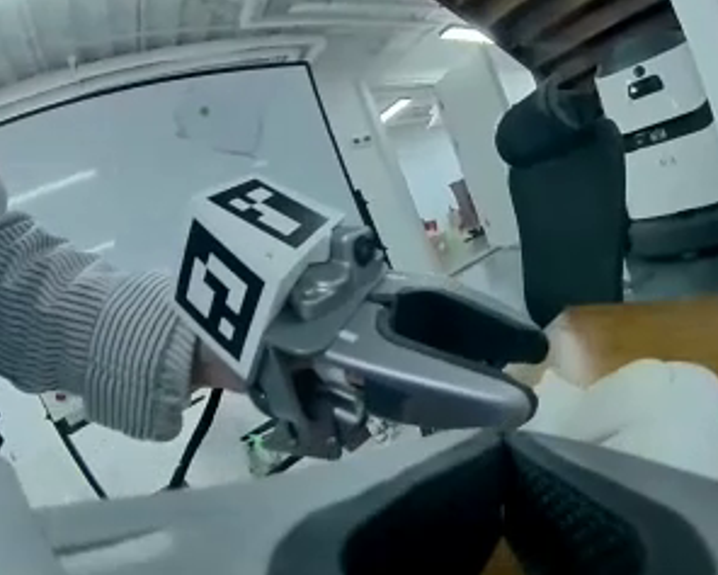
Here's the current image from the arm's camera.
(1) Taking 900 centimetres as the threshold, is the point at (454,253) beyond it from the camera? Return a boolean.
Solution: false
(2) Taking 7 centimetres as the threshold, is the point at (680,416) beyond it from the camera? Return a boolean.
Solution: true
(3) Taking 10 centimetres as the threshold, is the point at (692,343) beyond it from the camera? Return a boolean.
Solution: true
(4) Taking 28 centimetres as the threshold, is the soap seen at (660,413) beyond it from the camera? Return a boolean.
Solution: false
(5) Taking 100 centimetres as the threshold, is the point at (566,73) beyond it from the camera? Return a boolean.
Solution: true
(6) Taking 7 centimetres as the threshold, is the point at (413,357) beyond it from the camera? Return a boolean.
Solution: true
